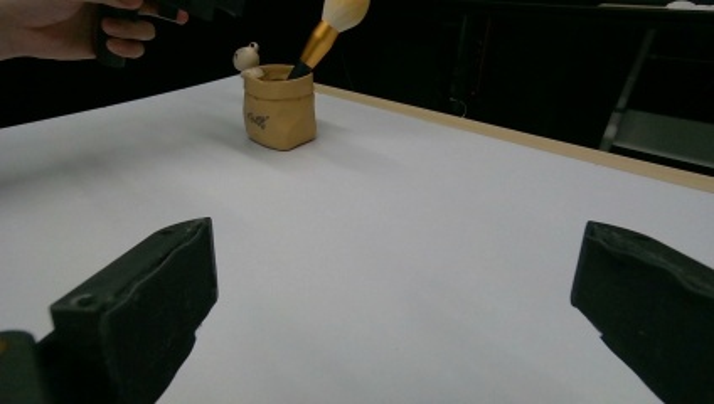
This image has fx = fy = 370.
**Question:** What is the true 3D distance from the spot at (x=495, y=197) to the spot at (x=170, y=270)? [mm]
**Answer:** 306 mm

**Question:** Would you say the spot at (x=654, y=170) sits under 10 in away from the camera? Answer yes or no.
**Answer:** no

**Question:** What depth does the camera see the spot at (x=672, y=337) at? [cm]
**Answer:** 6.0 cm

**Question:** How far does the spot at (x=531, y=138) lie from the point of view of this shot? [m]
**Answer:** 0.483 m

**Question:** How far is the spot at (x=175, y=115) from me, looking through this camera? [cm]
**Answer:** 51.7 cm

